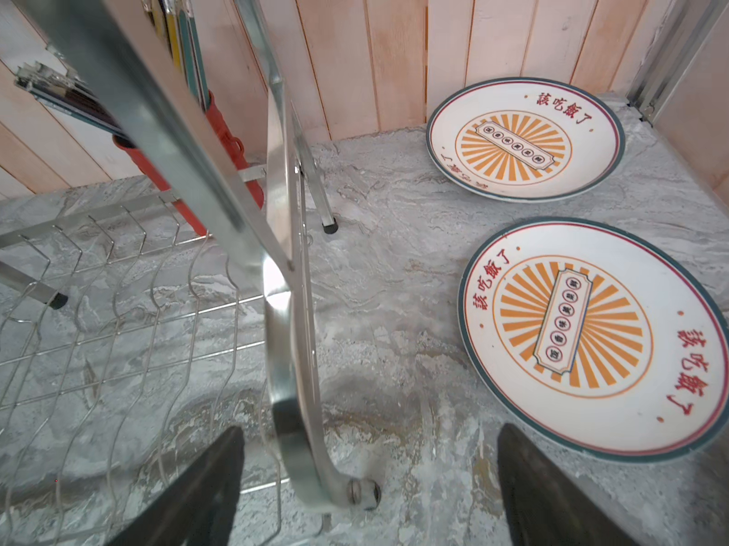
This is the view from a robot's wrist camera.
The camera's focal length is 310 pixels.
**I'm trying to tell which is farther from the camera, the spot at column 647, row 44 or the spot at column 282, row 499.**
The spot at column 647, row 44

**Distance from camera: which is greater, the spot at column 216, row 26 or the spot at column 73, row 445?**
The spot at column 216, row 26

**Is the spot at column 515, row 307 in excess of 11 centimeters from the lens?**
Yes

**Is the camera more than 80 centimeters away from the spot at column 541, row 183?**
No

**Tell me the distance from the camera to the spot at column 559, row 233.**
28 centimeters

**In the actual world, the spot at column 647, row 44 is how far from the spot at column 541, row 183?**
23 centimeters

